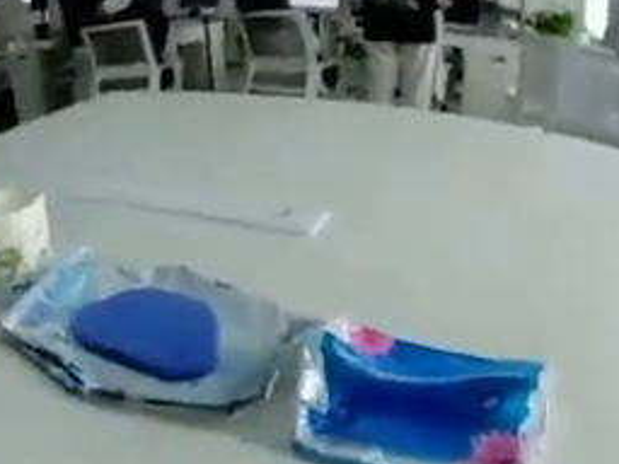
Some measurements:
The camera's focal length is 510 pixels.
Figure out whether the spot at pixel column 496, row 3 or the spot at pixel column 388, row 346 is nearer the camera.
Between the spot at pixel column 388, row 346 and the spot at pixel column 496, row 3, the lens is nearest to the spot at pixel column 388, row 346.
What's the camera's distance to the spot at pixel column 20, row 117?
The camera is separated from the spot at pixel column 20, row 117 by 396.1 centimeters.
Tell me if the spot at pixel column 216, row 453 is nearer to the camera than 20 centimeters.
no
What's the additional depth of the spot at pixel column 250, row 252 compared with the spot at pixel column 216, row 332?
Along the optical axis, the spot at pixel column 250, row 252 is offset behind the spot at pixel column 216, row 332 by 12.4 centimeters.
From the camera, how far is the spot at pixel column 168, row 240?
From the lens, the spot at pixel column 168, row 240 is about 46.2 centimeters away.
